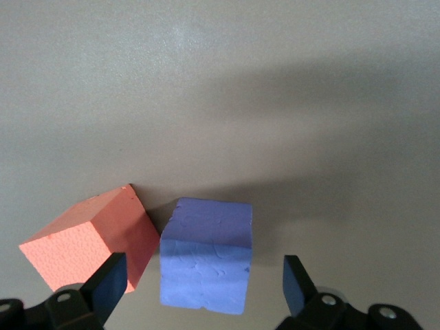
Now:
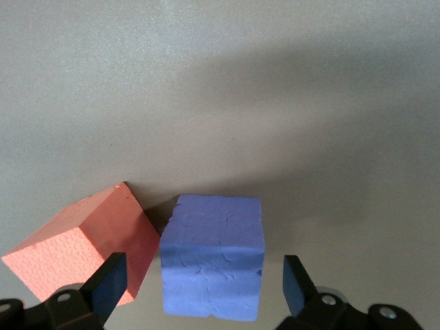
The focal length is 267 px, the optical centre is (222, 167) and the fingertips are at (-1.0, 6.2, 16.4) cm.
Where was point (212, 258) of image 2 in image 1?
[206, 255]
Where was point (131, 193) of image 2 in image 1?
[136, 194]
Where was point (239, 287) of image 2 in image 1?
[229, 283]
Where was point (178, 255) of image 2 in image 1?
[176, 251]
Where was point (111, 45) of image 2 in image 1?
[127, 63]
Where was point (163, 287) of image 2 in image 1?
[161, 280]
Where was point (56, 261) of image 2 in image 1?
[68, 251]
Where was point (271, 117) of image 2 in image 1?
[265, 132]
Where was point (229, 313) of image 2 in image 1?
[219, 306]
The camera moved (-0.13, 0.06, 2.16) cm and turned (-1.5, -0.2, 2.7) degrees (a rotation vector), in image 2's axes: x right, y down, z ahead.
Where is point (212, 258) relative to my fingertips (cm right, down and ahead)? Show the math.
Same point in image 1: (206, 255)
Lens distortion: small
Without the rotation = (206, 255) rotated by (1.5, 0.2, -2.7) degrees = (211, 248)
Disparity in y = 248 − 258 = -10 px
Pixels from centre = 248 − 167 = 81 px
Depth = (focal length × move down − pixels from centre × move ahead) / disparity = (267 × 0.06 − 81 × 2.16) / (-10) = (16.02 − 174.96) / (-10) = -158.94 / (-10) = 15.9 cm
Right of the camera = (x − centre x) × depth / focal length = (212 − 222) × 15.9 / 267 = -0.6 cm
Down from the camera = (y − centre y) × depth / focal length = (258 − 167) × 15.9 / 267 = 5.4 cm
Offset = (right, down, depth) − fingertips = (-0.6, 5.4, 15.9) − (-1.0, 6.2, 16.4) = (0.4, -0.8, -0.5) cm
Between the fingers? yes
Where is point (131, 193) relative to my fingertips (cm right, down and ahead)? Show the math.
Same point in image 1: (136, 194)
Lens distortion: small
Without the rotation = (136, 194) rotated by (1.5, 0.2, -2.7) degrees = (138, 191)
Disparity in x = 138 − 131 = 7 px, too small to triangulate
Estimated depth ≈ 20.5 cm
Right of the camera = (x − centre x) × depth / focal length = (131 − 222) × 20.5 / 267 = -7.0 cm
Down from the camera = (y − centre y) × depth / focal length = (193 − 167) × 20.5 / 267 = 2.0 cm
Offset = (right, down, depth) − fingertips = (-7.0, 2.0, 20.5) − (-1.0, 6.2, 16.4) = (-6.0, -4.2, 4.1) cm
Between the fingers? no
